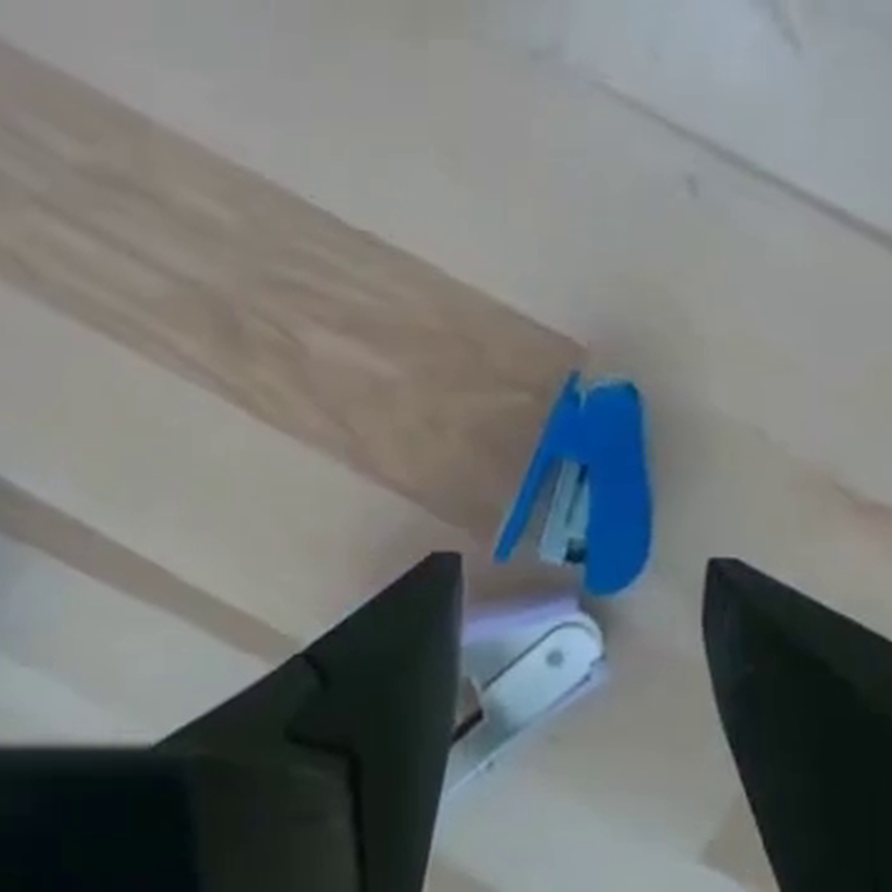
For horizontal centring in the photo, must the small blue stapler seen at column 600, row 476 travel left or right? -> Left.
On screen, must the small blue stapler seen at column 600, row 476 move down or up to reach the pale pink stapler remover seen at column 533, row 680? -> Down.
